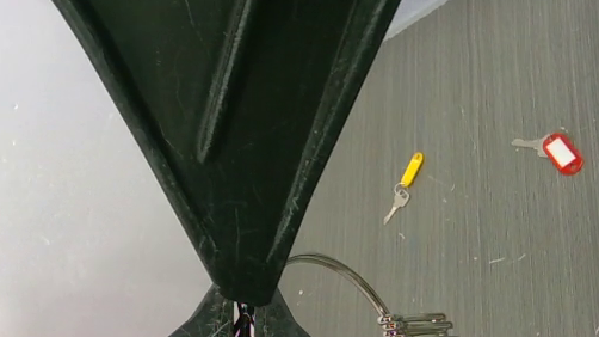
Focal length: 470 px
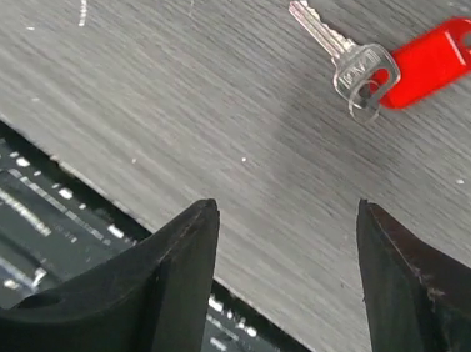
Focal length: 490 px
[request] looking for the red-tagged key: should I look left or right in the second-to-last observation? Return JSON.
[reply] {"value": "right"}
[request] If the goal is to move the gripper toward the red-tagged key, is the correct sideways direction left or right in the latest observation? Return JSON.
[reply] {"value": "right"}
